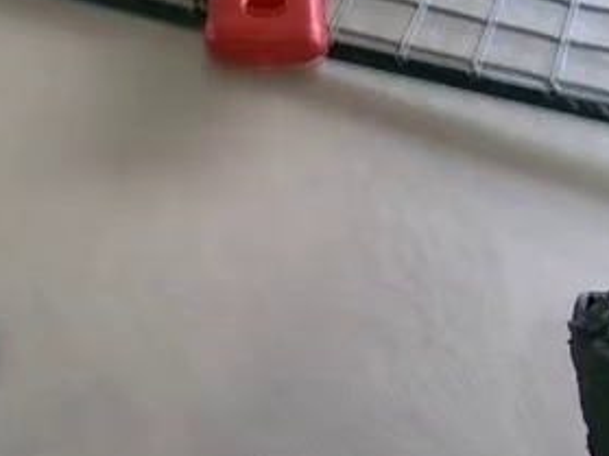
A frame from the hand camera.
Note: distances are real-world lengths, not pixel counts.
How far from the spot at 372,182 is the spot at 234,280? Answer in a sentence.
Going straight from the spot at 234,280 to the spot at 372,182 covers 30 mm.
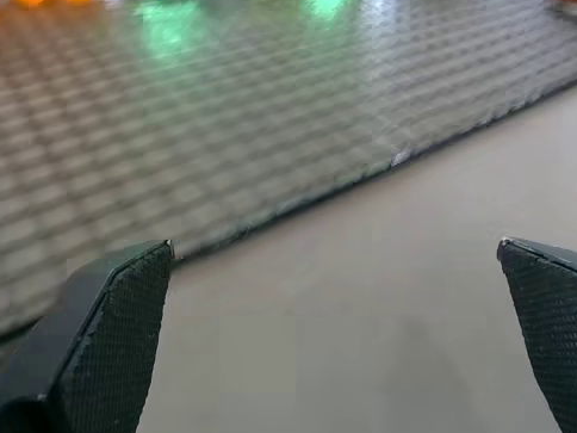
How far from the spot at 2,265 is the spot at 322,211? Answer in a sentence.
Going straight from the spot at 322,211 to the spot at 2,265 covers 93 mm.
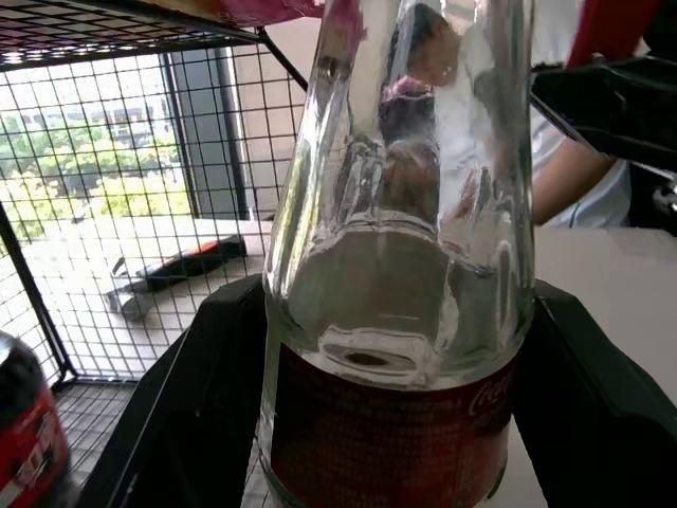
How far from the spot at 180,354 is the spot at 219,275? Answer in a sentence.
Going straight from the spot at 219,275 to the spot at 180,354 covers 391 mm.
